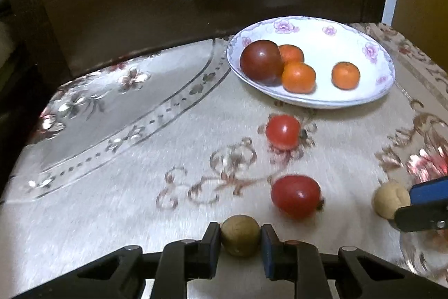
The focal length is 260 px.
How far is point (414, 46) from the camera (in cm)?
31.2
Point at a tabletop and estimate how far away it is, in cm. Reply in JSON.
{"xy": [141, 192], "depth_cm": 19.2}
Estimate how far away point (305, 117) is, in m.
0.23
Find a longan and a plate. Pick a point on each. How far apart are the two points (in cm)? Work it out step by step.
Longan: pixel (240, 235), depth: about 13.8 cm
Plate: pixel (370, 42), depth: about 25.4 cm
Offset in the image plane: about 24.4 cm
Depth offset = 25.4 - 13.8 = 11.6 cm
Straight-line distance = sqrt(offset in the image plane^2 + depth offset^2) = sqrt(24.4^2 + 11.6^2) = 27.0 cm
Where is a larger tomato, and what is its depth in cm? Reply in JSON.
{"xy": [261, 62], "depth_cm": 22.1}
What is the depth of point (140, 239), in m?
0.17
